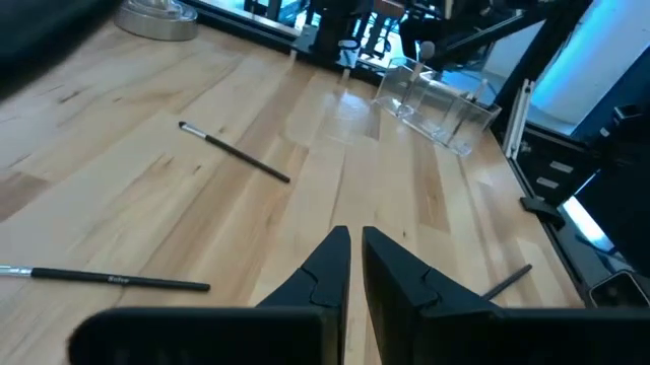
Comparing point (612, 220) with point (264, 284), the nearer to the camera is point (264, 284).
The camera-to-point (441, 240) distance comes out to 0.35 meters.
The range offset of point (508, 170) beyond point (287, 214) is 0.22 meters.
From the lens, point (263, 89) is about 0.49 meters away.
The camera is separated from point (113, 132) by 0.32 meters.
